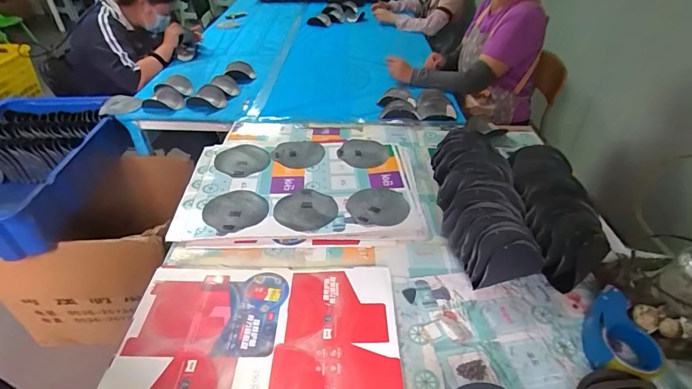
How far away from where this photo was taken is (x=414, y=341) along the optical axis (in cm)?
66.8

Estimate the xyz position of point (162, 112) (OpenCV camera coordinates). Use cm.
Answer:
(-67.1, -29.9, 138.2)

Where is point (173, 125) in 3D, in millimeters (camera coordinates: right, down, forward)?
(-641, -256, 1402)

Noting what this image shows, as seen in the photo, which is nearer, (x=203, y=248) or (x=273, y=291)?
(x=273, y=291)

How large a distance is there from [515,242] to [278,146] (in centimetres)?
71.3

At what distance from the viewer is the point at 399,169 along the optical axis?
106.0cm

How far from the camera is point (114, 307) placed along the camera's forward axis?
1285mm

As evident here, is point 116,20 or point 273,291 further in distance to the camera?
point 116,20

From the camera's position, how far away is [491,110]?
169.9 cm

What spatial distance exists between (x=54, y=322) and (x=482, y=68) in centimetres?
191.0

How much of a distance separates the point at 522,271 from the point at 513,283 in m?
0.032

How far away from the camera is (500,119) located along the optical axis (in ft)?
5.808

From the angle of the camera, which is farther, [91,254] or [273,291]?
[91,254]

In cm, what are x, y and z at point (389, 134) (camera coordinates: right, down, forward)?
(15.1, -20.6, 129.4)

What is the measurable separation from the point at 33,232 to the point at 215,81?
2.565 ft

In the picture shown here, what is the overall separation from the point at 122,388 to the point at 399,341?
0.448 meters

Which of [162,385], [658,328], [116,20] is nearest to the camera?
[162,385]

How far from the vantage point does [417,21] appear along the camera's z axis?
7.544ft

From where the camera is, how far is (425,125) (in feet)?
4.417

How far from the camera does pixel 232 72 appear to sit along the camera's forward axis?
5.442 feet

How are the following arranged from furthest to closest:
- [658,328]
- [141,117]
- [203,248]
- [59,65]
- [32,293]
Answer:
[59,65]
[141,117]
[32,293]
[203,248]
[658,328]

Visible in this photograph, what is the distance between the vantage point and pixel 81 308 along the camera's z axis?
4.207ft

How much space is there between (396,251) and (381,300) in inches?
5.85
